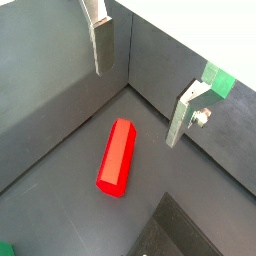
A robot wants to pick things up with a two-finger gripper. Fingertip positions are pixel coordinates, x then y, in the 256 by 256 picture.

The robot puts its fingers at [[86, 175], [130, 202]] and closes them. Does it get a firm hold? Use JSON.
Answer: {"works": false, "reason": "off_balance"}

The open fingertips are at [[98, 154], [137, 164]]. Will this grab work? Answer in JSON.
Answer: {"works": true}

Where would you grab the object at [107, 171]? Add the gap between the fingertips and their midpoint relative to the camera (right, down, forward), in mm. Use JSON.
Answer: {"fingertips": [[100, 154], [136, 165]], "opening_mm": 72, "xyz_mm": [-13, 44, 300]}

